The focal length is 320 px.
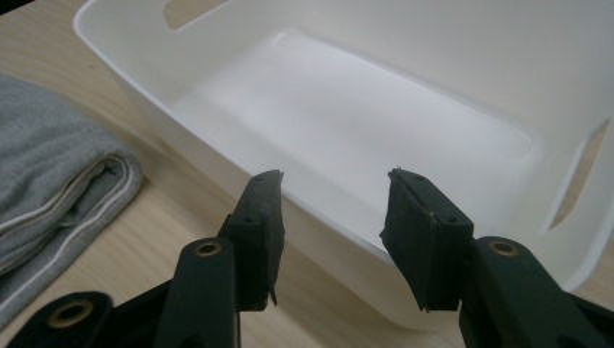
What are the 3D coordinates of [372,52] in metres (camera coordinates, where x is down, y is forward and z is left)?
(-0.109, 0.281, -0.060)

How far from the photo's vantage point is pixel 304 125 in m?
0.25

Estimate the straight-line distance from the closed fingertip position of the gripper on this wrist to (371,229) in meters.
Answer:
0.10

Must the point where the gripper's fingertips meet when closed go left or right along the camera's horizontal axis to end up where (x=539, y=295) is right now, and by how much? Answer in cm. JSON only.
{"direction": "right", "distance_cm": 3.2}

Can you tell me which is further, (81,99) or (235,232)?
(81,99)

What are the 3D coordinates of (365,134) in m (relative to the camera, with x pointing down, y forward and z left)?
(-0.031, 0.241, -0.046)

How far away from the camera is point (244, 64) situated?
287 mm

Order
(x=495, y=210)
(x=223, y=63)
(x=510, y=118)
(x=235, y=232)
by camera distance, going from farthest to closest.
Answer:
(x=223, y=63)
(x=510, y=118)
(x=495, y=210)
(x=235, y=232)

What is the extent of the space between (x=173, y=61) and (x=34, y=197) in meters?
0.14

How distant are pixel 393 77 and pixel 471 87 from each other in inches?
2.47

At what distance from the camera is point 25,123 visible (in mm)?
224

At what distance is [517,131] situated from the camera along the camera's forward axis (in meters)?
0.24

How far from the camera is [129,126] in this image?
260 millimetres

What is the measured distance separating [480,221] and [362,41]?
0.589 ft

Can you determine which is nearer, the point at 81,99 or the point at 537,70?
the point at 537,70

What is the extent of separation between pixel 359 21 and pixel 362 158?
13.0 cm

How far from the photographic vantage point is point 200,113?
0.26 m

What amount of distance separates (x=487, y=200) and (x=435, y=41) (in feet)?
0.42

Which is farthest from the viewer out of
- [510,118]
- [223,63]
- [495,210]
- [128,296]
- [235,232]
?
[223,63]

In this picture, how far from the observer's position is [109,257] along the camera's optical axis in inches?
7.75

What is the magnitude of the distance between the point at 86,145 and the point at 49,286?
0.09m

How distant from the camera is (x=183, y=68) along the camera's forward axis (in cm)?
26.7

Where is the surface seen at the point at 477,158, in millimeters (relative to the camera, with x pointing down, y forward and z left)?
(-12, 227, -125)

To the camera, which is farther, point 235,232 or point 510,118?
point 510,118

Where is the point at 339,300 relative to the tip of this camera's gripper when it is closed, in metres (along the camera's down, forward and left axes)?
(0.062, 0.064, -0.010)

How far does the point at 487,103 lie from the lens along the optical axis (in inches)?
9.64

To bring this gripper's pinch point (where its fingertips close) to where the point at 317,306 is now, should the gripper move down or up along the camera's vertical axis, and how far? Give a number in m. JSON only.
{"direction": "down", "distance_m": 0.065}
